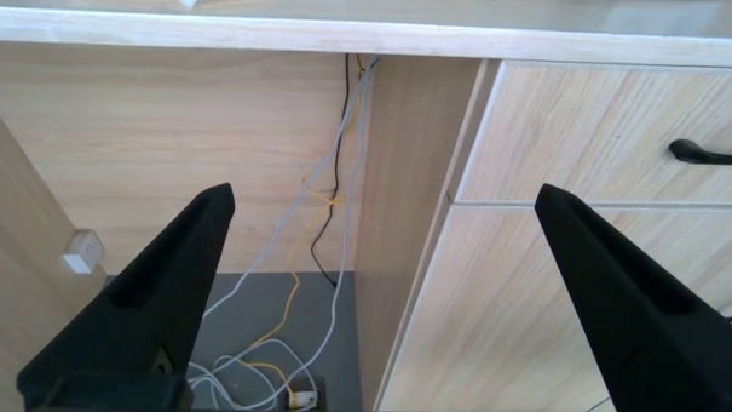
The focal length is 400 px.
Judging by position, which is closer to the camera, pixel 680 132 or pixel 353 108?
pixel 680 132

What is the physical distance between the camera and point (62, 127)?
2.638ft

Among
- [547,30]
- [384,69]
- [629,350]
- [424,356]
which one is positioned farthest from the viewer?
[384,69]

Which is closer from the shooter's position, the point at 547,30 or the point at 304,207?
the point at 547,30

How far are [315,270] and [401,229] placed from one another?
2.321 ft

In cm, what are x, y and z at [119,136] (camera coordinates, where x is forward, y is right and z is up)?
(82.6, -51.7, 14.5)

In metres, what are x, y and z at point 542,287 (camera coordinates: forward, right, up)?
(0.468, 0.205, -0.096)

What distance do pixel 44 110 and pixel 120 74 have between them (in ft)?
0.628

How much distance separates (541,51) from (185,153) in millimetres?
794

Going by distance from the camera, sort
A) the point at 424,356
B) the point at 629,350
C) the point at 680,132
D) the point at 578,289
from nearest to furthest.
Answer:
1. the point at 629,350
2. the point at 578,289
3. the point at 680,132
4. the point at 424,356

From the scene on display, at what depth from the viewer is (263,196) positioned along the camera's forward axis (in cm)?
97.0

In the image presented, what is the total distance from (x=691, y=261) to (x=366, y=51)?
0.498 metres

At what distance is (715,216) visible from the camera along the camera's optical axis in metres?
0.425

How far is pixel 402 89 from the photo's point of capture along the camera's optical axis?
1.697ft

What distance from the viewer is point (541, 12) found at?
0.871 feet

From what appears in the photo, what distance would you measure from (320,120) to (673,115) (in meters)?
0.623

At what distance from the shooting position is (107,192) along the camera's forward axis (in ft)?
3.055

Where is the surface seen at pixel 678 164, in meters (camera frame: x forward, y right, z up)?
(0.352, 0.270, 0.036)

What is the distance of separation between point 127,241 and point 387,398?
0.813 metres

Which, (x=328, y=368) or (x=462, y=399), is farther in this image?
(x=328, y=368)

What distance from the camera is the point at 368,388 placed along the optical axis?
2.761ft

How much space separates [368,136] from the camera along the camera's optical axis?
0.828m

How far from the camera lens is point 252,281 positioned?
3.751 feet
